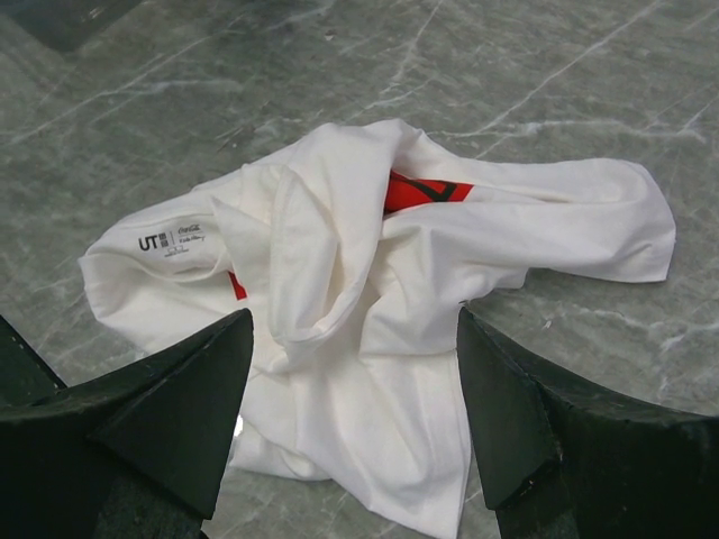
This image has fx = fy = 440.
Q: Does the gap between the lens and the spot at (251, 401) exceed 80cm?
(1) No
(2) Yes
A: (1)
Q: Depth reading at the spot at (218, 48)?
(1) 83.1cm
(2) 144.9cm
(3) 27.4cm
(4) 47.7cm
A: (4)
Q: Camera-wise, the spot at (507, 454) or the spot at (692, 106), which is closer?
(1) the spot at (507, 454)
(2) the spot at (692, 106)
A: (1)
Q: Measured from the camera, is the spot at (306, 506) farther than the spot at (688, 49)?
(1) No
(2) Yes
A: (1)
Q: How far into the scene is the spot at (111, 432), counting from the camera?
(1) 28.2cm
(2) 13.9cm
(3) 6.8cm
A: (3)
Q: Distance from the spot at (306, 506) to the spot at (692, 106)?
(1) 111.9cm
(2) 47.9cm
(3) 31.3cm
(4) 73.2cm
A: (2)
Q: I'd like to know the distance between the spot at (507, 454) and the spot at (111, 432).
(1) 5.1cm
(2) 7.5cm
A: (2)
